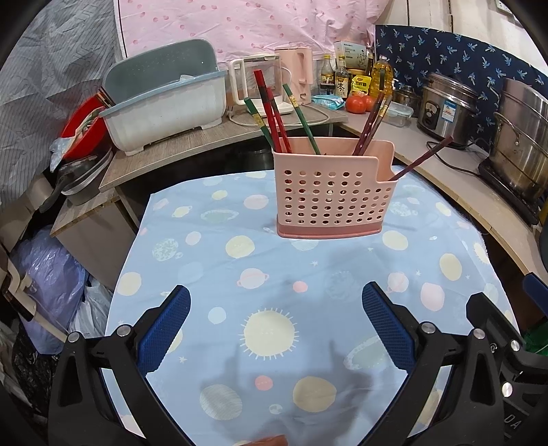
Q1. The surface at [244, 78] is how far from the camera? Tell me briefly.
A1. 57.4 centimeters from the camera.

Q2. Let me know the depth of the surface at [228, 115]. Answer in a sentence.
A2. That's 65.1 centimeters.

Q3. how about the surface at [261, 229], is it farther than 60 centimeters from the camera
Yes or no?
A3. No

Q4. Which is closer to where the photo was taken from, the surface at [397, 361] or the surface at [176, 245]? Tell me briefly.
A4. Should be the surface at [397, 361].

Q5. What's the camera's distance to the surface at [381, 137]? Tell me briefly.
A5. About 56.2 centimeters from the camera.

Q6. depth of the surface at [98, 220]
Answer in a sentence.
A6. The depth is 51.3 centimeters.

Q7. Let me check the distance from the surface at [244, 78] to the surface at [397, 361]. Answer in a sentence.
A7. I get 75.3 centimeters.

